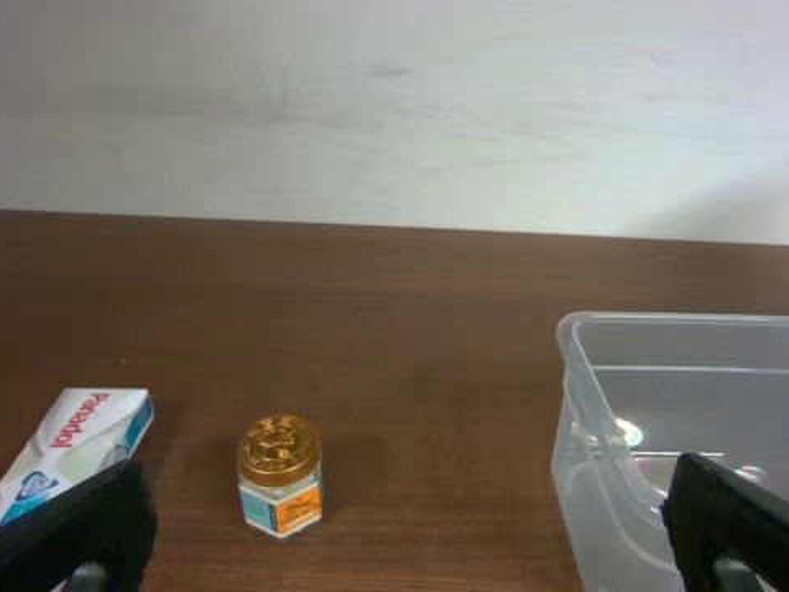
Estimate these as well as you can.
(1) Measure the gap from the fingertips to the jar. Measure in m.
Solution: The gap is 0.176 m.
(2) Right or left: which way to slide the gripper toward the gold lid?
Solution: Easy: left.
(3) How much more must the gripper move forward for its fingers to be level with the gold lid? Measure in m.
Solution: That'd be 0.134 m.
